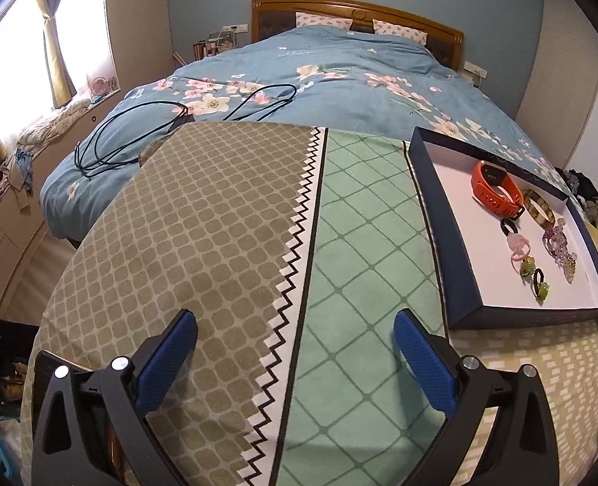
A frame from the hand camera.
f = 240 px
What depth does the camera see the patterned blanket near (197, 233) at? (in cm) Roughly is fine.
15 cm or so.
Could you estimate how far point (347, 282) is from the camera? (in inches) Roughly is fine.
Close to 5 in.
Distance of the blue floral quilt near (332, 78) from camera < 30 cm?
No.
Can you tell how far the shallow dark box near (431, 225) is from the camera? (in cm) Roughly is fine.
Roughly 16 cm from the viewpoint.
